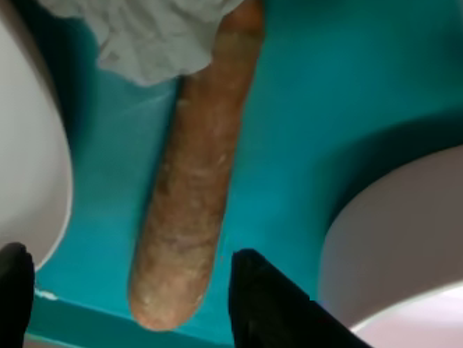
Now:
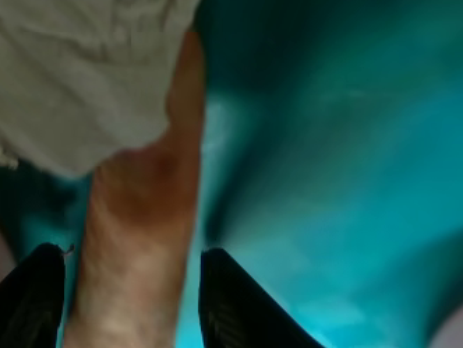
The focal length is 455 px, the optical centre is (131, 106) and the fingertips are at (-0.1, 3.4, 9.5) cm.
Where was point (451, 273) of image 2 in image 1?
[351, 171]
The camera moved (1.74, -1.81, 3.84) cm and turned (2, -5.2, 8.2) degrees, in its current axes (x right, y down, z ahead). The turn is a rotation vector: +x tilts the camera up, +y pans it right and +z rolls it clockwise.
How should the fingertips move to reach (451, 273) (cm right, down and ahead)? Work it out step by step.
Match in image 1: (351, 171)
Lens distortion: small
With the camera's turn undone = (351, 171) rotated by (-2, 5.2, -8.2) degrees = (414, 154)
Shift in y = 154 - 273 = -119 px
Pixels from centre = 154 - 106 = 48 px
Depth = (focal length * move down - pixels from centre * move ahead) / shift = (455 * (-1.81) - 48 * 3.84) / (-119) = (-823.55 - 184.32) / (-119) = -1007.87 / (-119) = 8.5 cm
Right of the camera = (x - centre x) * depth / focal length = (451 - 131) * 8.5 / 455 = 6.0 cm
Down from the camera = (y - centre y) * depth / focal length = (273 - 106) * 8.5 / 455 = 3.1 cm
Offset = (right, down, depth) - fingertips = (6.0, 3.1, 8.5) - (-0.1, 3.4, 9.5) = (6.1, -0.3, -1.0) cm
Between the fingers? no
